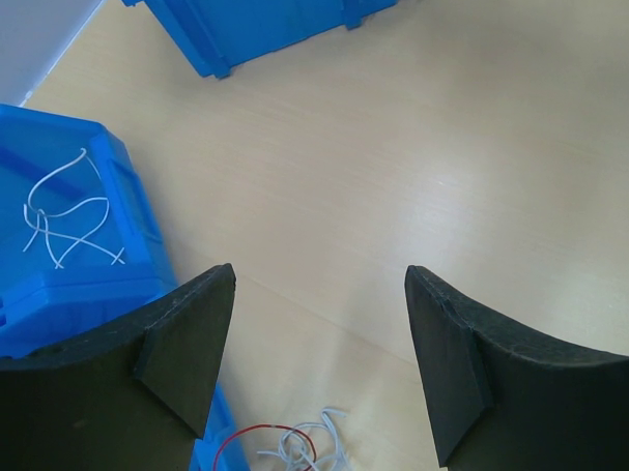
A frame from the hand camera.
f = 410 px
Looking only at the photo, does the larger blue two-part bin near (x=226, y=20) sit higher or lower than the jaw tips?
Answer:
higher
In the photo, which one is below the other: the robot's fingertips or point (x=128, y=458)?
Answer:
point (x=128, y=458)
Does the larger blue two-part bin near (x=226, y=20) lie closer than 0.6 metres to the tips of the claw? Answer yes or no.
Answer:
yes
